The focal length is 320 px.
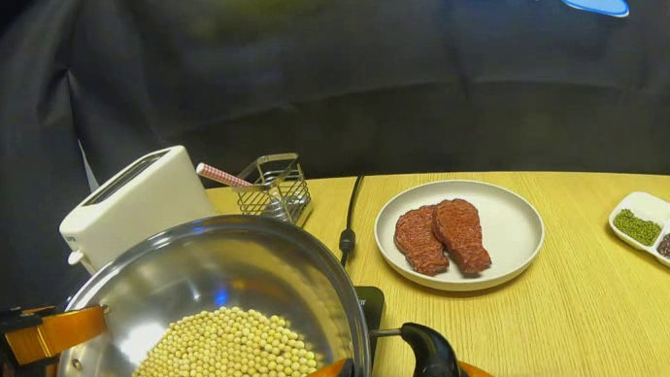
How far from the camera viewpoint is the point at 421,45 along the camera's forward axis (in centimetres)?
45.2

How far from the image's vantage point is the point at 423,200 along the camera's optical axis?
415 millimetres

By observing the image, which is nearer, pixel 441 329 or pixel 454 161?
pixel 441 329

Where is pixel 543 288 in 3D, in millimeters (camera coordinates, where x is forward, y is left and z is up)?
(254, -214, -113)

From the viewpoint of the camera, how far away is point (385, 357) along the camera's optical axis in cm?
23.2

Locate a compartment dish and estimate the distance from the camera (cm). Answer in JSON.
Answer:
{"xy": [660, 229], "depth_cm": 24.1}

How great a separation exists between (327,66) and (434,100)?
0.195 m

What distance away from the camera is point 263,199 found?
42.7 cm

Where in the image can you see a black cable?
[350, 216]

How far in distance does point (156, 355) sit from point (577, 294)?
0.408 metres

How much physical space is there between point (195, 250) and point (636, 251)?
0.494 m

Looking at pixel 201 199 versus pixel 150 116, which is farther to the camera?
pixel 150 116

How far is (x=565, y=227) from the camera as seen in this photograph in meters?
0.325

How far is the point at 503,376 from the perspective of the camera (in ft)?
0.598

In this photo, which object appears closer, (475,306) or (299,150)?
(475,306)

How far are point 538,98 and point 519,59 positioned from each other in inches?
3.35

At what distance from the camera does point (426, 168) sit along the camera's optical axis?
553 millimetres

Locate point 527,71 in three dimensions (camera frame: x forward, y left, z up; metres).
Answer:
(0.418, -0.304, 0.240)

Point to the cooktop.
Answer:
[370,304]

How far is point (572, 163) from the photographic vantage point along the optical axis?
1.506 feet
